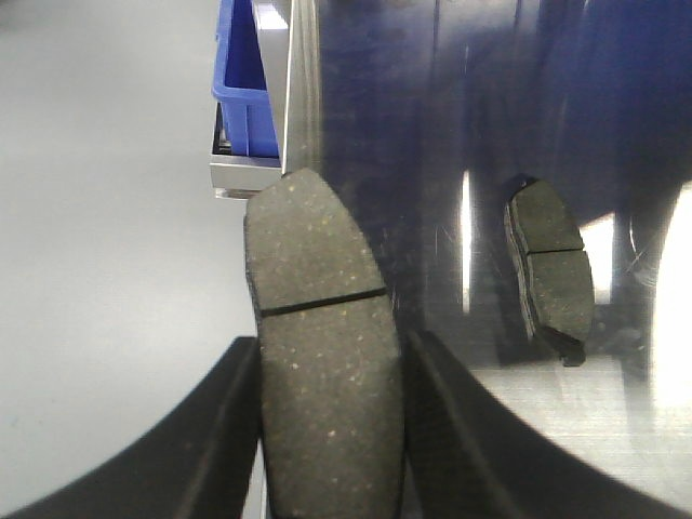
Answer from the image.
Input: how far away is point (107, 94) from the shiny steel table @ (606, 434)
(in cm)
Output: 136 cm
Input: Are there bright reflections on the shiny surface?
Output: Yes, bright patches of light are reflected on it.
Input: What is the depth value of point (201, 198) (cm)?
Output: 122 cm
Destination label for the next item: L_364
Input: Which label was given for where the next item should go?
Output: The next item should go to L_364.
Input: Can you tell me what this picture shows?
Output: Two dark gripper fingers are seen over a shiny metal surface, with part of a blue container near the top and a plain grey area on the left.
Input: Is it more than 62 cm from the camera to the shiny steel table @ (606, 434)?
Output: nope
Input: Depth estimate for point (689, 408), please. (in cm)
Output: 28 cm
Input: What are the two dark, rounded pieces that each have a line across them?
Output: The gripper's fingers
